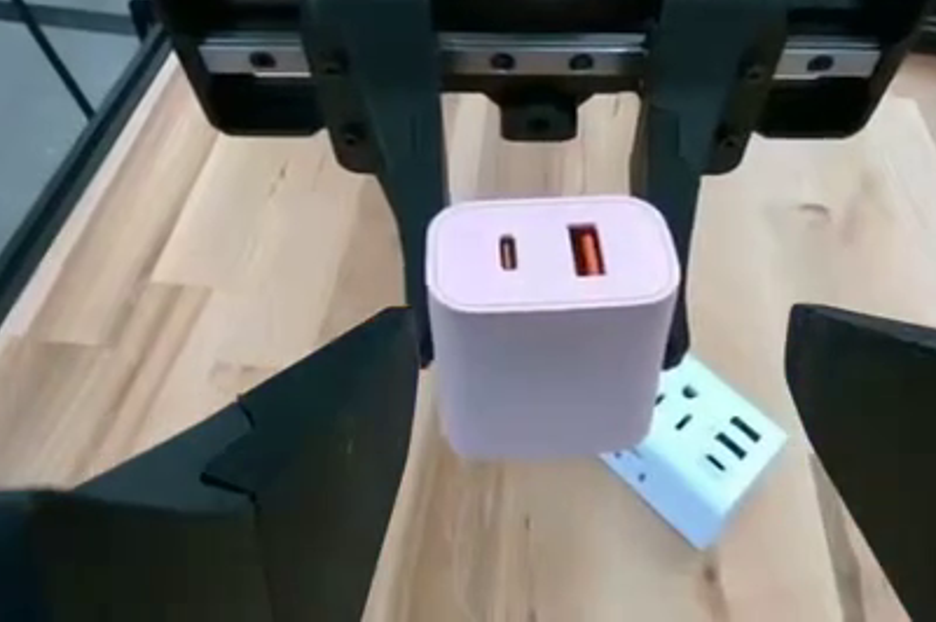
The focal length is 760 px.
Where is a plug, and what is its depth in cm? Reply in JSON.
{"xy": [553, 270], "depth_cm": 12.4}
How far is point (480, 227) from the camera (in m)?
0.129
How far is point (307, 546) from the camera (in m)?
0.068
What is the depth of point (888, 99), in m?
0.517
